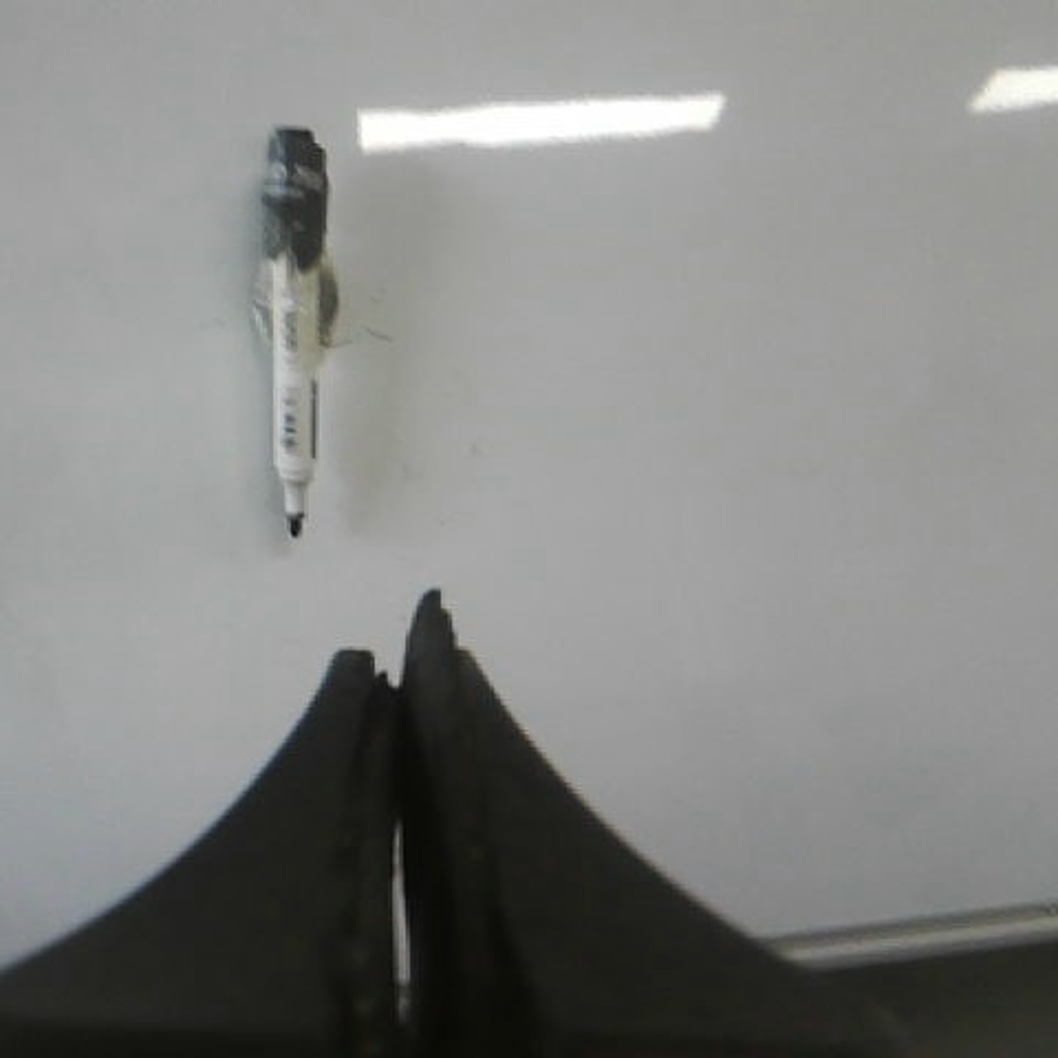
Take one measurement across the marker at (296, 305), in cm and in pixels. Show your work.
True span ~ 14.0 cm
Edge pixels: (296, 128), (296, 536)
Apparent span = 536 - 128 = 408 px
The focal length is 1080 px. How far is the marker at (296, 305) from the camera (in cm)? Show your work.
Depth = focal length * true span / apparent span = 1080 * 14.0 / 408 = 37.1 cm
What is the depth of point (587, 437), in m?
0.406
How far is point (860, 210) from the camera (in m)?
0.394
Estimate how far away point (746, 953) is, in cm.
6.5
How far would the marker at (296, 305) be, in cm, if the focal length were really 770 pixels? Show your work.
Depth = focal length * true span / apparent span = 770 * 14.0 / 408 = 26.4 cm
